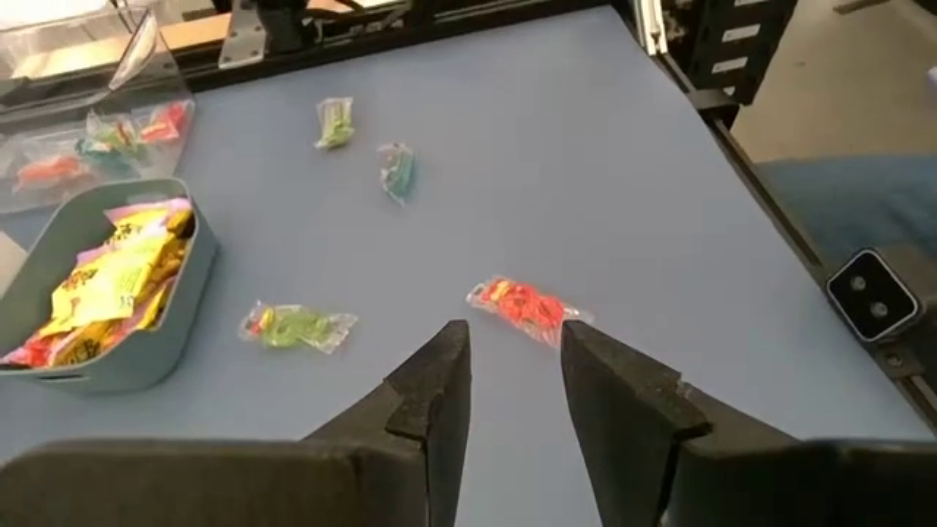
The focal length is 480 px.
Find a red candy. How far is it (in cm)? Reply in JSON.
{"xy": [523, 309], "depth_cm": 31.7}
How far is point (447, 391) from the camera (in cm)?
7.3
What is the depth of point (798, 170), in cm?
61.2
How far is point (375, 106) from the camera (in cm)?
47.5
